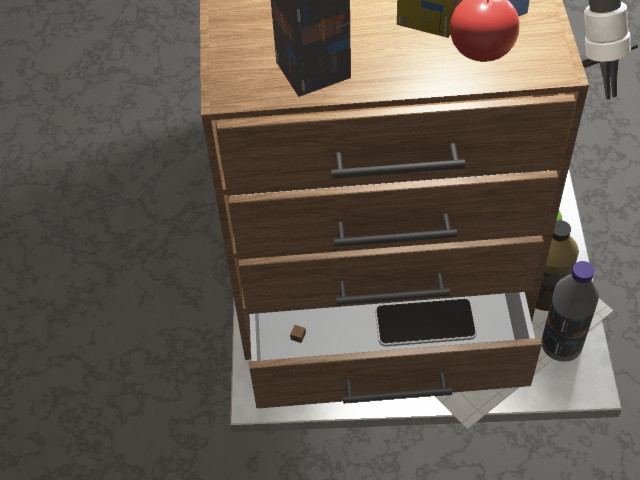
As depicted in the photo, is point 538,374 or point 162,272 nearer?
point 538,374

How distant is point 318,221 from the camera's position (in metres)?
1.378

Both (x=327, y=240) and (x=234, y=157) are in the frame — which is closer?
(x=234, y=157)

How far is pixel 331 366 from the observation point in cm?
151.9

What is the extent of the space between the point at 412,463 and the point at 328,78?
1.493m

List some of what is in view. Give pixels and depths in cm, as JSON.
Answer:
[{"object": "bottle", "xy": [570, 314], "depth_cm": 154.4}]

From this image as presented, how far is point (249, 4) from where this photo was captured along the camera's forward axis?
133.0 centimetres

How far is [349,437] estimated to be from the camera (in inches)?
101.04

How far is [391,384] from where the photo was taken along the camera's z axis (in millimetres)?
1576

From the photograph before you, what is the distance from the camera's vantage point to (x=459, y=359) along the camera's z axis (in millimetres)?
1530

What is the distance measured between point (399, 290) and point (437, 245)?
0.348 ft

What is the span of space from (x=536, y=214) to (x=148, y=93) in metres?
2.092

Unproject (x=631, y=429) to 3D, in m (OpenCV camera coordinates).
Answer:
(0.752, 0.457, 2.554)

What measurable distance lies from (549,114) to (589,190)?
181.8 cm

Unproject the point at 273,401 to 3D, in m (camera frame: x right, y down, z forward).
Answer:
(-0.070, 0.243, 1.591)

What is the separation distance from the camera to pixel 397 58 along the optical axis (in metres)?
1.264

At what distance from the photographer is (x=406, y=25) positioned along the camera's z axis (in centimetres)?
129.2
